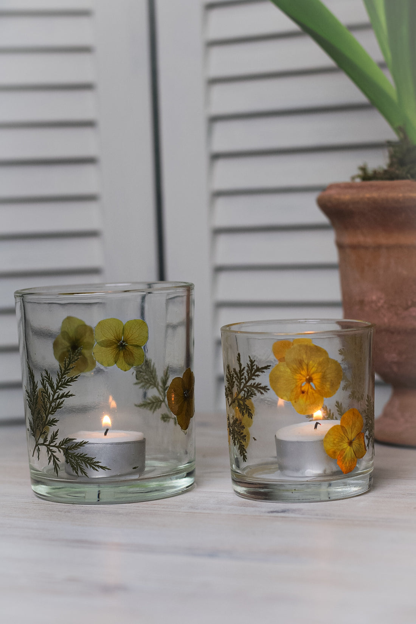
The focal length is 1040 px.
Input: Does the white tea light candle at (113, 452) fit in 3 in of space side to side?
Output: Yes.
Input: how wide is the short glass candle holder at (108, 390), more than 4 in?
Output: No.
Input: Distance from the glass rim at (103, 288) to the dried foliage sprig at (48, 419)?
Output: 3.4 in.
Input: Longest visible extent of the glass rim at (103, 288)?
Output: 3.7 in.
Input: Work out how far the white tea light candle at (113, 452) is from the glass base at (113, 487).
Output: 0.7 in.
